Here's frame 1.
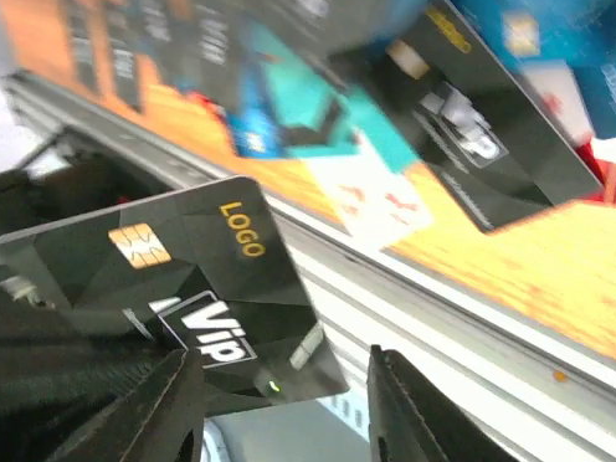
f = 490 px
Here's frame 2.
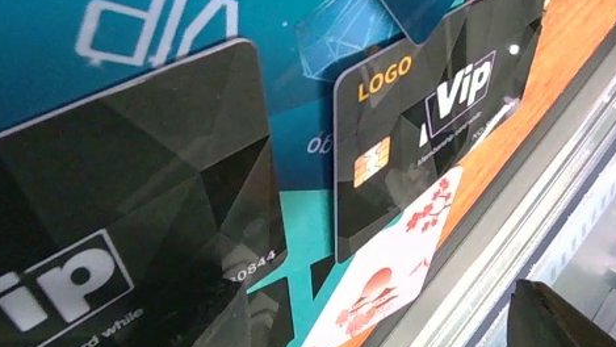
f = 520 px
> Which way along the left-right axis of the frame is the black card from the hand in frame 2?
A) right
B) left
B)
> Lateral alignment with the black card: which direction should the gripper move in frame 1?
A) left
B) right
A)
